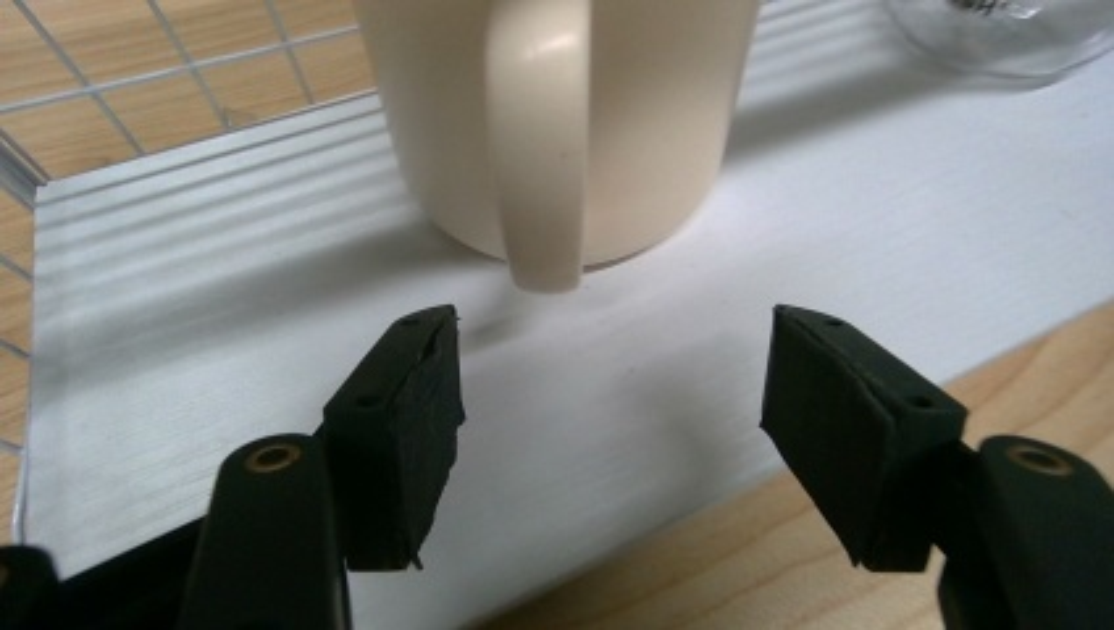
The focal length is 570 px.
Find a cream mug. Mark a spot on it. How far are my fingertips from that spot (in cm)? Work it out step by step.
Where the fingertips would meet: at (605, 353), depth ~ 11.4 cm
Cream mug: at (558, 98), depth ~ 6.5 cm
Forward = object depth - fingertip depth = 6.5 - 11.4 = -4.9 cm
Right of the fingertips ~ -0.9 cm
Down from the fingertips ~ -3.2 cm
Total distance = sqrt(forward**2 + right**2 + down**2) = sqrt((-4.9)**2 + (-0.9)**2 + (-3.2)**2) = 5.9 cm
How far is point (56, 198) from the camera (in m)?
0.157
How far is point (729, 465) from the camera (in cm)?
11.6
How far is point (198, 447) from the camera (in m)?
0.119
